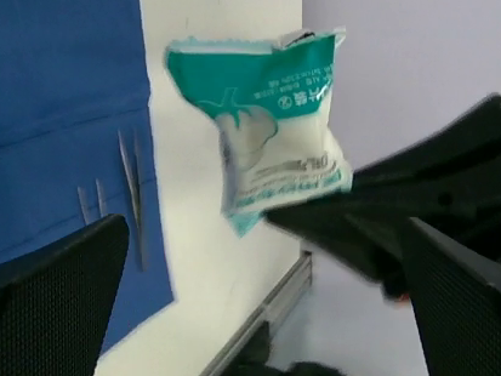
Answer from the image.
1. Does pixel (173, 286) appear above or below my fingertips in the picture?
Below
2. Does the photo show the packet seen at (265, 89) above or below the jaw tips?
Above
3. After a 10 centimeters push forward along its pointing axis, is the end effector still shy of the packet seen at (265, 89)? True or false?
False
